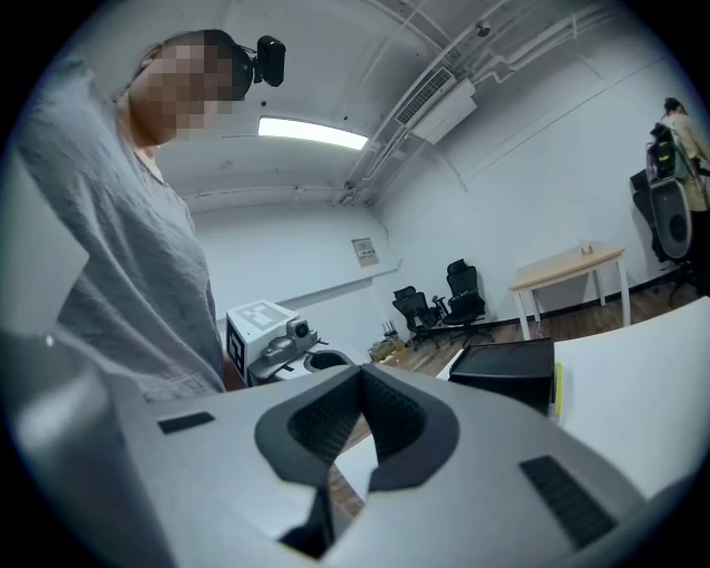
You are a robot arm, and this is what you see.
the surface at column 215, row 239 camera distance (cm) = 184
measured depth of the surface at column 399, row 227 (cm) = 301
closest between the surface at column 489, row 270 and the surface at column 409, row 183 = surface at column 489, row 270
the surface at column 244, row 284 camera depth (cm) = 193
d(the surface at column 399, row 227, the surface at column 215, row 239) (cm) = 301
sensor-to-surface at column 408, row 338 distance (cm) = 302
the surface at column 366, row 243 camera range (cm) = 306
